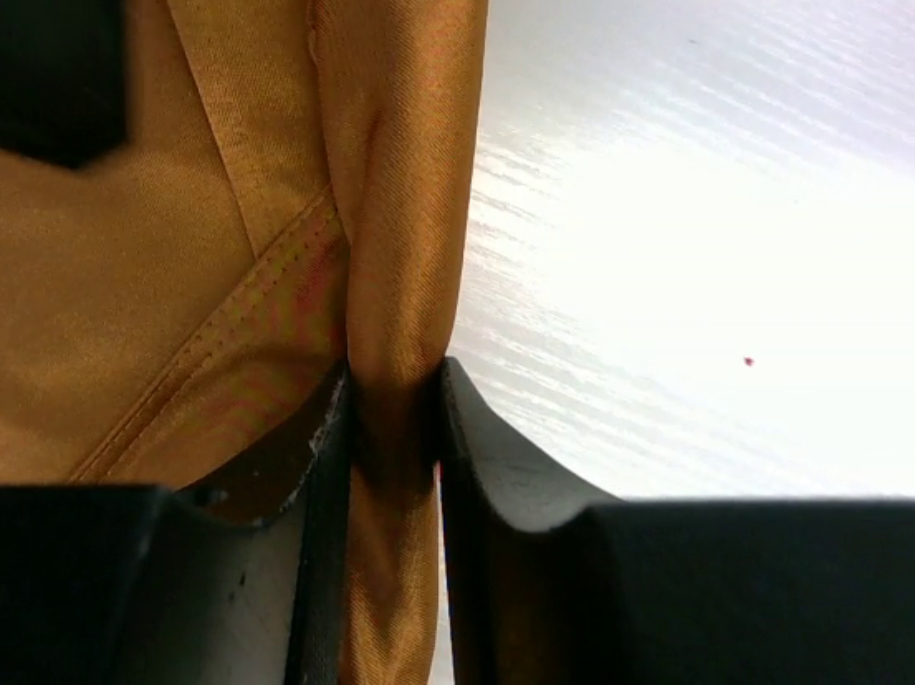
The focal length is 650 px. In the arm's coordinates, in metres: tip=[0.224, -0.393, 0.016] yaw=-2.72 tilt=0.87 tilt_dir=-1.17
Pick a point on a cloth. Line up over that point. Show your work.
Cloth: at (116, 320)
Spot straight below the gripper: (392, 372)
Gap right in the picture ≈ -0.065 m
Gap up in the picture ≈ 0.013 m
Picture right, in the arm's axes = (cos(yaw), sin(yaw)) = (cos(-2.72), sin(-2.72)) = (-0.912, -0.409)
Picture up, in the arm's axes = (-sin(yaw), cos(yaw)) = (0.409, -0.912)
Move = gap right × picture right + gap up × picture up = -0.065 × (-0.912, -0.409) + 0.013 × (0.409, -0.912) = (0.065, 0.015) m
New position = tip + move = (0.224, -0.393) + (0.065, 0.015) = (0.289, -0.378) m
Length of the move = √(0.065² + 0.015²) = 0.067 m
Lined up already (within 0.02 m)? 0.067 ≥ 0.02, so no
